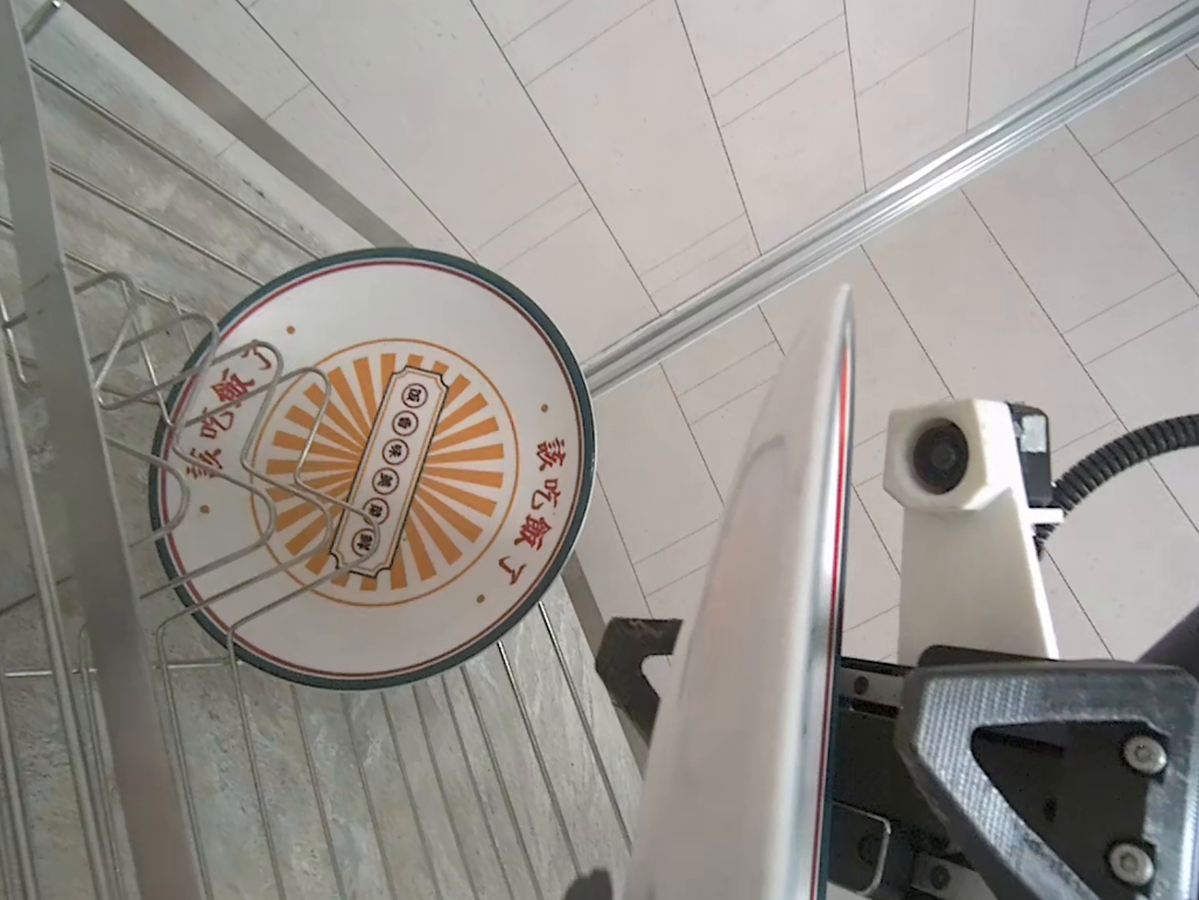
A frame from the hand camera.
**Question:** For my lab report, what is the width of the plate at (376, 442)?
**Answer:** 17.5cm

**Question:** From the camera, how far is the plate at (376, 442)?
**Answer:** 33.5cm

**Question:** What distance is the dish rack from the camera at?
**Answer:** 29.7cm

